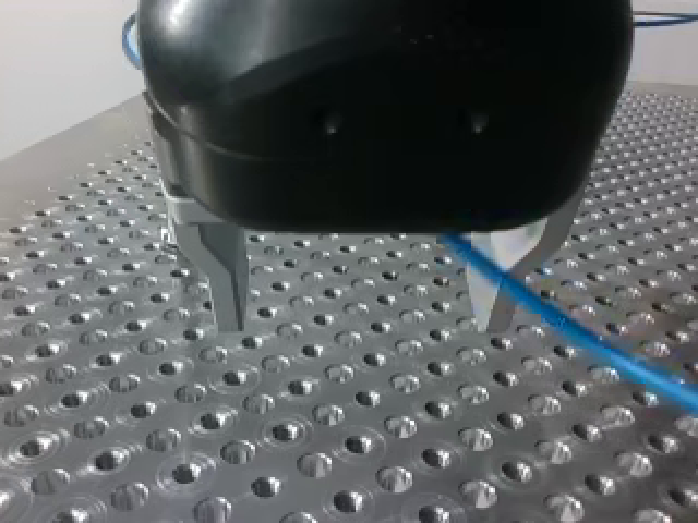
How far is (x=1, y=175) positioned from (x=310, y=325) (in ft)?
0.696

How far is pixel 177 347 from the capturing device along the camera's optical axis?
0.207m

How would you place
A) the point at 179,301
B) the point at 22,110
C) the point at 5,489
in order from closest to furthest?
the point at 5,489
the point at 179,301
the point at 22,110

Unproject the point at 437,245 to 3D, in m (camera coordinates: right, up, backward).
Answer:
(0.038, 0.007, -0.292)

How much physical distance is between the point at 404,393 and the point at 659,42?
1.052m

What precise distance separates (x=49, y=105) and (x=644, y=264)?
1.231m

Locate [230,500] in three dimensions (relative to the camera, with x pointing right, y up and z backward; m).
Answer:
(-0.028, -0.056, -0.153)

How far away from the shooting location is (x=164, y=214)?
1.001ft

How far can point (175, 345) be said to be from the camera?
0.209 meters

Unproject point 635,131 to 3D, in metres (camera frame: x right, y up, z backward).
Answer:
(0.205, 0.093, -0.493)

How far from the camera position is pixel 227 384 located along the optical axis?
19.2cm

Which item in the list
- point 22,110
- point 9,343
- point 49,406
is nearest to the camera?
point 49,406

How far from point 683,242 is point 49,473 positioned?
0.279 m

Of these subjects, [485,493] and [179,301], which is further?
[179,301]

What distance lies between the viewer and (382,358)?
211 millimetres

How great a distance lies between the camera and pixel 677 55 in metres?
1.065

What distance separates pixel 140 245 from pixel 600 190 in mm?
246

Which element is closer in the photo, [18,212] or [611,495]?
[611,495]

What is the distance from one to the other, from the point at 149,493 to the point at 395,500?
58 mm

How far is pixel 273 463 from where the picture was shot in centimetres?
16.5

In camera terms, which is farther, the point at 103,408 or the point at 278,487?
the point at 103,408

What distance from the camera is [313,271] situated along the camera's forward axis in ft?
0.859

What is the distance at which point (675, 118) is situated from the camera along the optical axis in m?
0.538
